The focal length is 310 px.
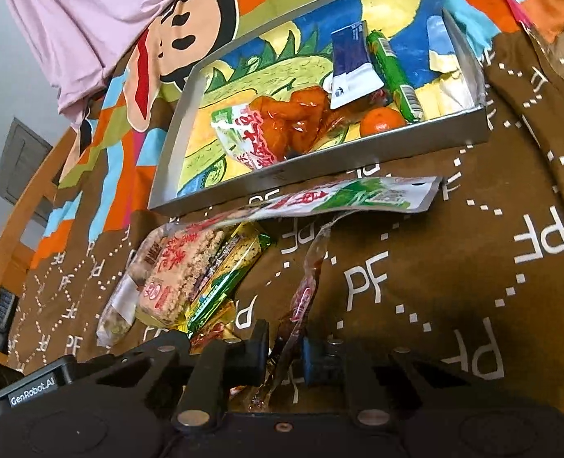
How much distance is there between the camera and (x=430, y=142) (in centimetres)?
17.7

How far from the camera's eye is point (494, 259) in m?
0.116

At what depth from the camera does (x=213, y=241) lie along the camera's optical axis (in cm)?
25.5

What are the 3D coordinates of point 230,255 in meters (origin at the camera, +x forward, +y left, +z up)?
(0.236, 0.040, -0.020)

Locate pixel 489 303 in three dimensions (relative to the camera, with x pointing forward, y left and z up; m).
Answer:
(0.106, -0.089, -0.030)

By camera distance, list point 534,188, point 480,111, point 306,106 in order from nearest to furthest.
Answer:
point 534,188, point 480,111, point 306,106

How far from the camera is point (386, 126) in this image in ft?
0.623

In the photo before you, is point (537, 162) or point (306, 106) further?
point (306, 106)

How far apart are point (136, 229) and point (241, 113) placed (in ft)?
0.666

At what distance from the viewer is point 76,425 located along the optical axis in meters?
0.041

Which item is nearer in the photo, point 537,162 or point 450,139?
point 537,162

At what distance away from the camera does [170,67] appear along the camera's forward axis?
0.455 m

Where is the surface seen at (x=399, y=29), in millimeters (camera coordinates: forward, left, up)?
(250, -119, 209)

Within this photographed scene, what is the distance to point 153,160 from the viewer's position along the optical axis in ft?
1.314

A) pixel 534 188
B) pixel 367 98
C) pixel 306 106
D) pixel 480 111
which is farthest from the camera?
pixel 306 106

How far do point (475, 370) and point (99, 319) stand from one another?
350 mm

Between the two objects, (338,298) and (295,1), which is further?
(295,1)

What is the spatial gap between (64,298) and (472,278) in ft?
1.610

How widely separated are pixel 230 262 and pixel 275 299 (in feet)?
0.179

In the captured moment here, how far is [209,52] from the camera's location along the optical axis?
423 mm

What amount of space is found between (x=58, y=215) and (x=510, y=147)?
2.279 ft

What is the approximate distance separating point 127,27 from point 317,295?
0.784 meters

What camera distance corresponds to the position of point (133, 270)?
286 millimetres
